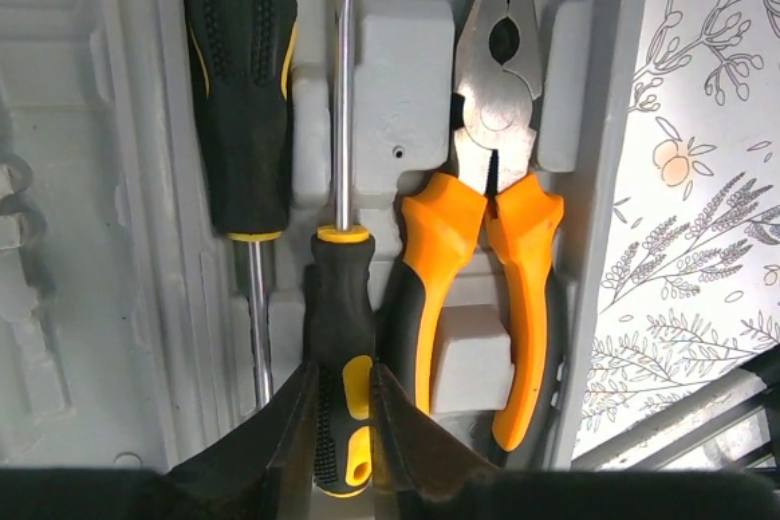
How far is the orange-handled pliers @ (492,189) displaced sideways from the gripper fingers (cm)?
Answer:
My estimate is 4.3 cm right.
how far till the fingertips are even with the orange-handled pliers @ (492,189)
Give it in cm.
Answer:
Estimated 3.8 cm.
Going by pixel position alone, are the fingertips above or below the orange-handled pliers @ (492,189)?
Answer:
The fingertips appear below the orange-handled pliers @ (492,189) in the camera image.
